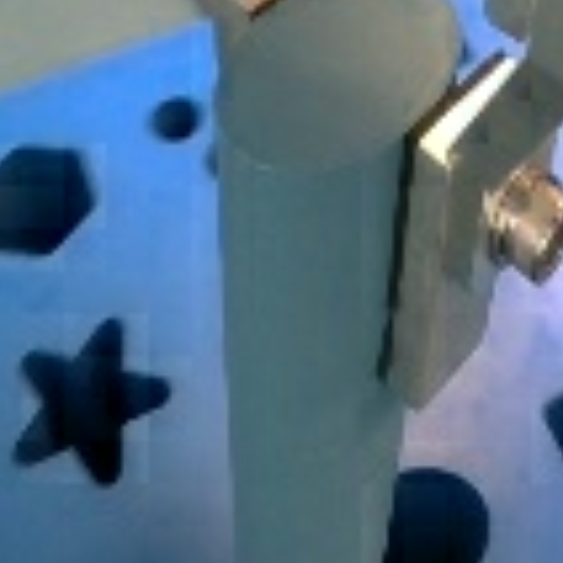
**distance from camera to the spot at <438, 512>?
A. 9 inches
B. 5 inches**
A. 9 inches

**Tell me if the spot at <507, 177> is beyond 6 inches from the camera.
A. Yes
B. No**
B. No

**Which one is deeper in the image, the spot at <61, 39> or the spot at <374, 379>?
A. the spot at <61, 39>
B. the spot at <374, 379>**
A. the spot at <61, 39>

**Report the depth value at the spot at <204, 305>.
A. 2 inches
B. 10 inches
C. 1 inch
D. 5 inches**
B. 10 inches

